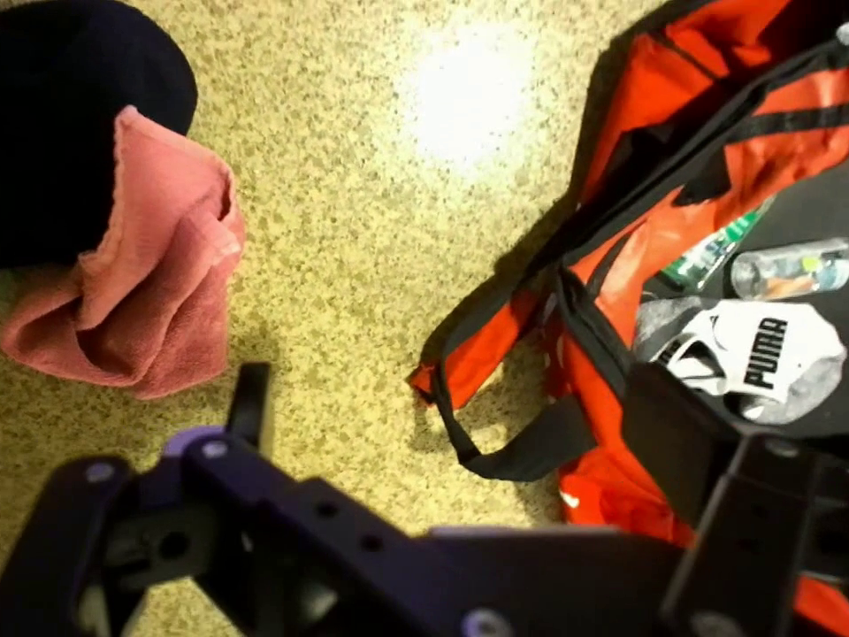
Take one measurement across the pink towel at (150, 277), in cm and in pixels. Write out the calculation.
Real size ≈ 16.4 cm
Opposite edges: (93, 383), (217, 156)
Size in pixels = √((217 - 93)² + (383 - 156)²) = 259 px
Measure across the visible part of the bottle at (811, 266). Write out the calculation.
Real size ≈ 3.4 cm
Opposite edges: (808, 243), (816, 291)
Size in pixels = √((816 - 808)² + (291 - 243)²) = 49 px
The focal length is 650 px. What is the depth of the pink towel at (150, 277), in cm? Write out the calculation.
Distance = focal length · real size / size in pixels = 650 · 16.4 / 259 = 41.2 cm
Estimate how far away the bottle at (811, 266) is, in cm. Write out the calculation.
Distance = focal length · real size / size in pixels = 650 · 3.4 / 49 = 45.1 cm
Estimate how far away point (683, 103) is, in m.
0.404
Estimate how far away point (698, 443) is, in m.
0.128
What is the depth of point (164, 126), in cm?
39.0
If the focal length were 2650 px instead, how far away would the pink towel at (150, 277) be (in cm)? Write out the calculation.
Distance = focal length · real size / size in pixels = 2650 · 16.4 / 259 = 167.8 cm
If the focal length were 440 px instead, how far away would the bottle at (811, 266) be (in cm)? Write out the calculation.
Distance = focal length · real size / size in pixels = 440 · 3.4 / 49 = 30.5 cm
